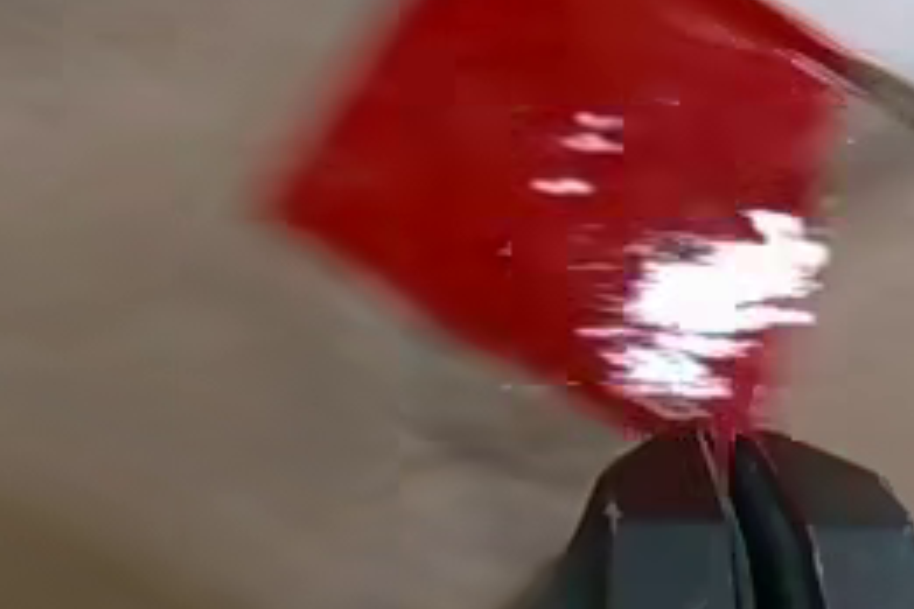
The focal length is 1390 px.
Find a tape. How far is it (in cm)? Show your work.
Position in the image: (551, 176)
Opposite edges: (381, 32), (813, 293)
Size in the image = √((813 - 381)² + (293 - 32)²) = 505 px
True size ≈ 4.8 cm
Depth = focal length × true size / size in the image = 1390 × 4.8 / 505 = 13.2 cm
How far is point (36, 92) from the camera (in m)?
0.117
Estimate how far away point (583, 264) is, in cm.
12.2
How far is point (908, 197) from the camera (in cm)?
15.2
